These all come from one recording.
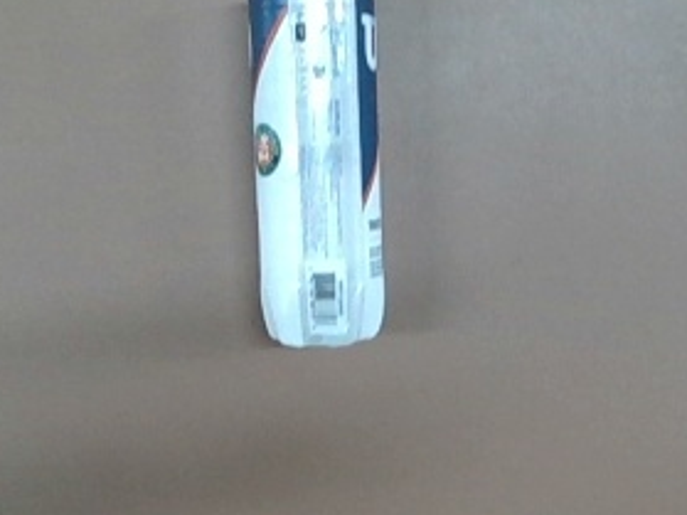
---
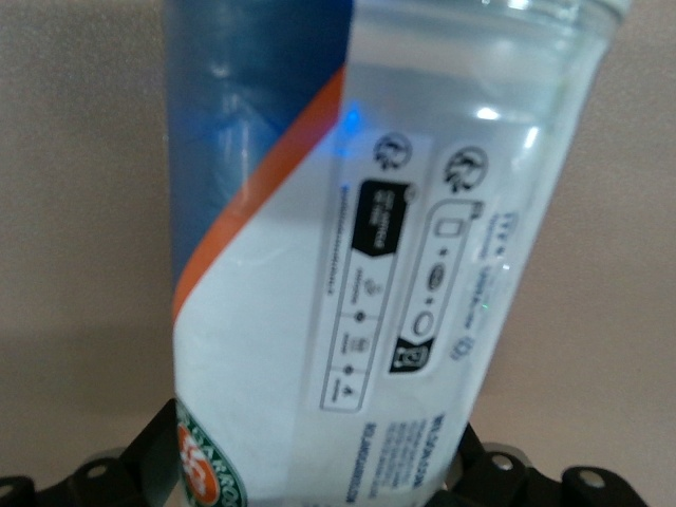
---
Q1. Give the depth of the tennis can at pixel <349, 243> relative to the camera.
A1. About 6.6 centimetres.

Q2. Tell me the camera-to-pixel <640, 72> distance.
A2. About 10.5 centimetres.

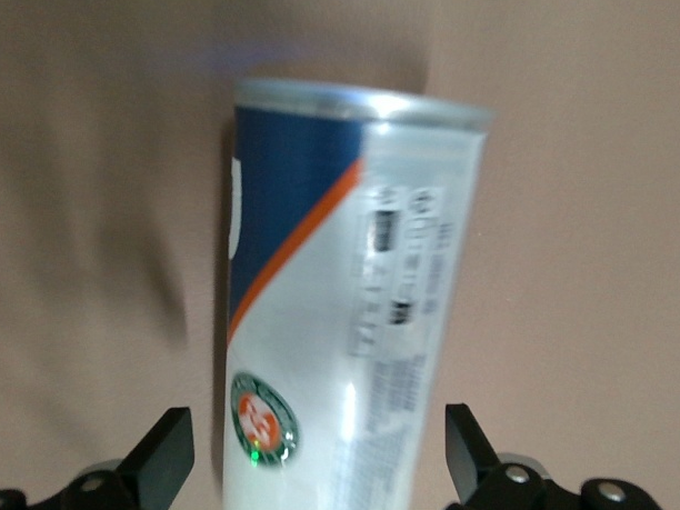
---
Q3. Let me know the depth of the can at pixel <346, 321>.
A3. About 13.0 centimetres.

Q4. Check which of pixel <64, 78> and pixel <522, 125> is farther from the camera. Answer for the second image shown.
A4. Pixel <64, 78>.

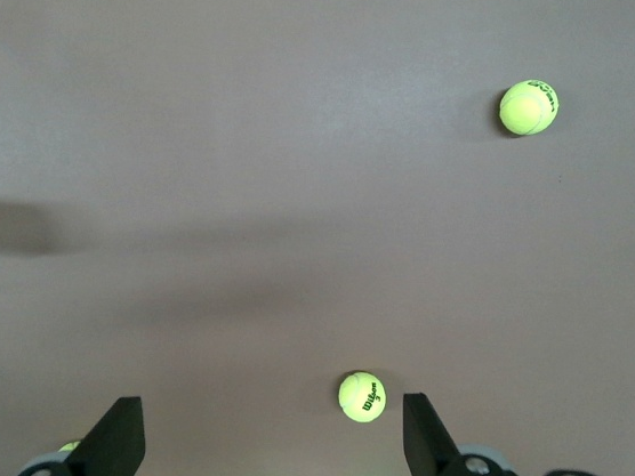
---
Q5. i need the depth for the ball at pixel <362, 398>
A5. About 62.4 centimetres.

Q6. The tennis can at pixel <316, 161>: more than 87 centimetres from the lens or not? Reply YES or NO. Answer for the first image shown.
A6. NO.

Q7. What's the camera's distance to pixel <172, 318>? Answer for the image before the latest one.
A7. About 17.7 centimetres.

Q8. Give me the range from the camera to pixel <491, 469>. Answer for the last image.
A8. About 10.3 centimetres.

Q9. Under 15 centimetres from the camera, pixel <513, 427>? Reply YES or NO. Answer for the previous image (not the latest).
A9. NO.

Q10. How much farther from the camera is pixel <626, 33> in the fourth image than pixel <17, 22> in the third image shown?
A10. 44.1 centimetres.

